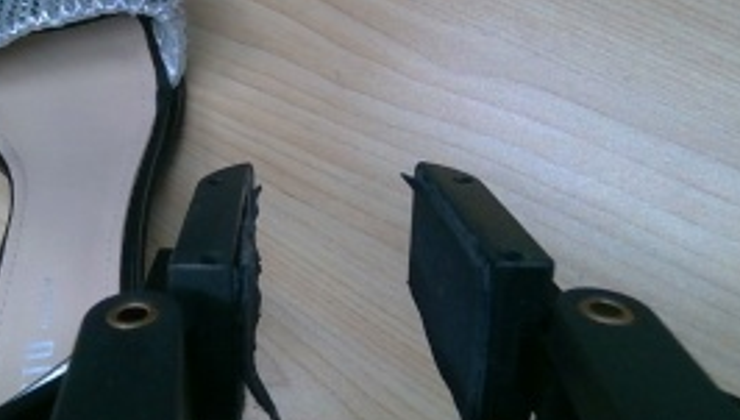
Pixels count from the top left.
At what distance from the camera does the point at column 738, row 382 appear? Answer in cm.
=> Maybe 19.0cm.
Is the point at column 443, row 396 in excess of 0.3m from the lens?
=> nope
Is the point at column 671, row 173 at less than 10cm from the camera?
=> nope
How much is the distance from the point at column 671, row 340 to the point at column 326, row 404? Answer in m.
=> About 0.142m.
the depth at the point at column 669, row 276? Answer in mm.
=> The depth is 198mm.
